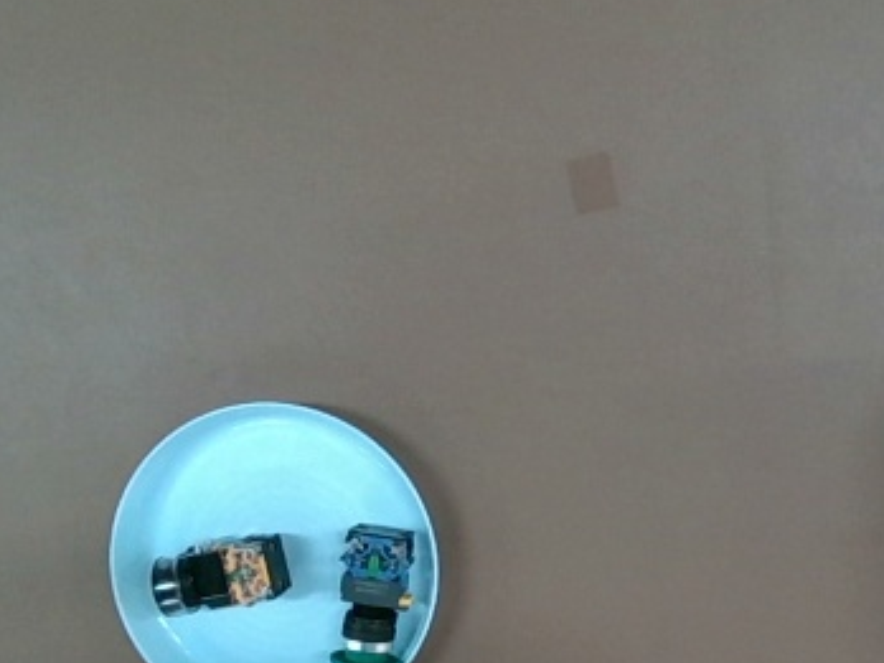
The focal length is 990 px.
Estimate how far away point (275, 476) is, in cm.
55.6
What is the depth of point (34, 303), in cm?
55.4
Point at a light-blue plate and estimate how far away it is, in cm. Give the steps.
Position in the image: (293, 471)
Opposite edges: (110, 566), (435, 566)
Apparent size = 435 - 110 = 325 px
Physical size ≈ 18.5 cm
Depth = focal length × physical size / apparent size = 990 × 18.5 / 325 = 56.4 cm
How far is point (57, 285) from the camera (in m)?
0.55
